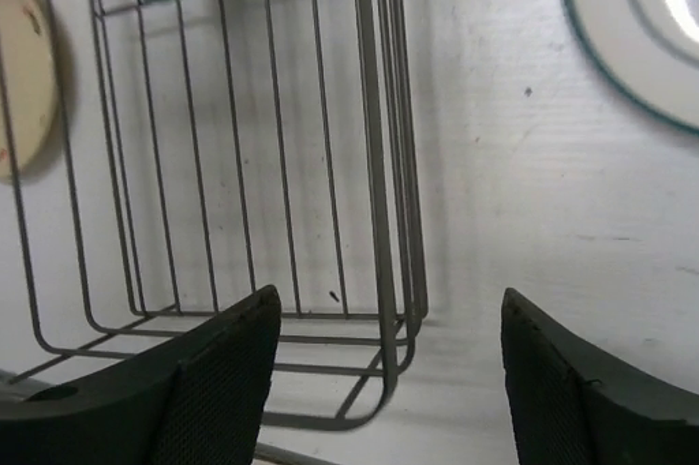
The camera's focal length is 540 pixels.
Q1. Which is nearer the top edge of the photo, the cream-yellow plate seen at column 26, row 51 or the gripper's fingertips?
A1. the cream-yellow plate seen at column 26, row 51

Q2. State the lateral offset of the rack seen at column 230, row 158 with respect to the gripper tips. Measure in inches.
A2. left: 4.3 in

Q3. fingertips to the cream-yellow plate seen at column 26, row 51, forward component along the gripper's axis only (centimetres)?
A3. roughly 28.0 cm

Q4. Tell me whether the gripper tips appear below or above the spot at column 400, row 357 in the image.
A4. above

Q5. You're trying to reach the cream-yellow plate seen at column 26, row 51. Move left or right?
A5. left

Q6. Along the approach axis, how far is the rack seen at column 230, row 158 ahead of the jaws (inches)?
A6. roughly 6.8 in

